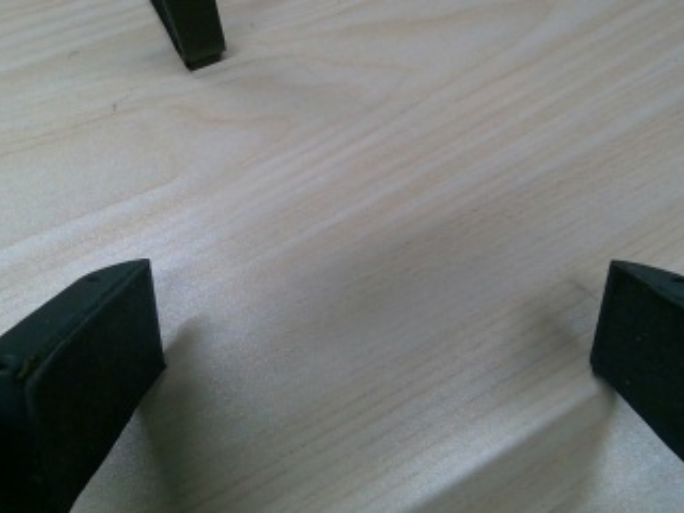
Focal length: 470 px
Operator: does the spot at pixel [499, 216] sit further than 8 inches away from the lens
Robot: no
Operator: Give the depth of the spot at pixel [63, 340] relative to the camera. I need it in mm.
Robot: ~60 millimeters
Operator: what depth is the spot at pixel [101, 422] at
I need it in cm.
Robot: ~6.8 centimeters
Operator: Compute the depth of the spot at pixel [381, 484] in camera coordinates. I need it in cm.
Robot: ~8.9 centimeters
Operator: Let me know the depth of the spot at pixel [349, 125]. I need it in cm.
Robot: ~12.8 centimeters
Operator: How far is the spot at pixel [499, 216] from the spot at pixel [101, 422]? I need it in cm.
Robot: ~9.5 centimeters
